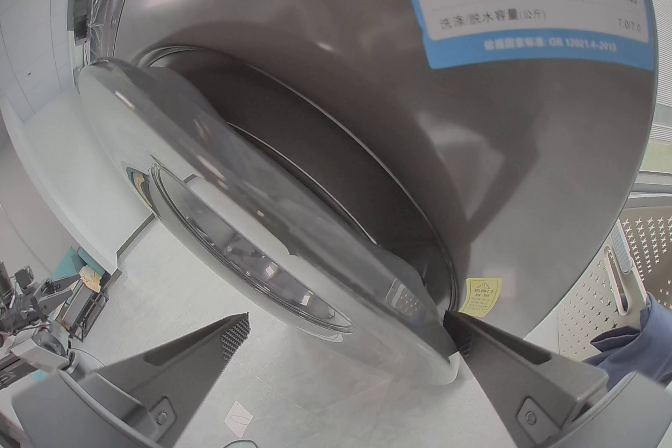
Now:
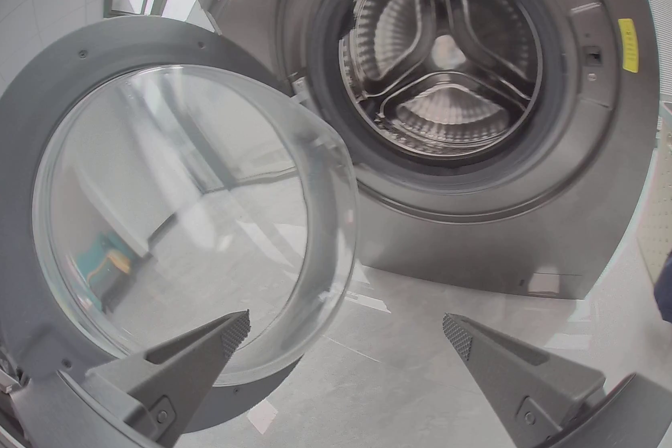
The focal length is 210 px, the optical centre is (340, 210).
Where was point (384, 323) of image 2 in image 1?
[298, 370]
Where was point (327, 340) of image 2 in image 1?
[257, 379]
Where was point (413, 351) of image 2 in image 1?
[316, 397]
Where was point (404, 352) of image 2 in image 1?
[310, 397]
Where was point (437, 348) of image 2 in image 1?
[334, 398]
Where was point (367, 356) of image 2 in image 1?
[284, 396]
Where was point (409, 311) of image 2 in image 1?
[319, 363]
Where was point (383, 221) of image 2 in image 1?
hidden
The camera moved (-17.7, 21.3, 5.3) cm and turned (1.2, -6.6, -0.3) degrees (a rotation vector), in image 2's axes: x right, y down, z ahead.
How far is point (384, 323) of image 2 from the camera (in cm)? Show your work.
Match in image 1: (298, 370)
Lens distortion: too large to triangulate
Depth by eye ≈ 48.1 cm
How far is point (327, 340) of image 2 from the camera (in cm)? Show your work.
Match in image 1: (257, 379)
Lens distortion: too large to triangulate
Depth by eye ≈ 50.5 cm
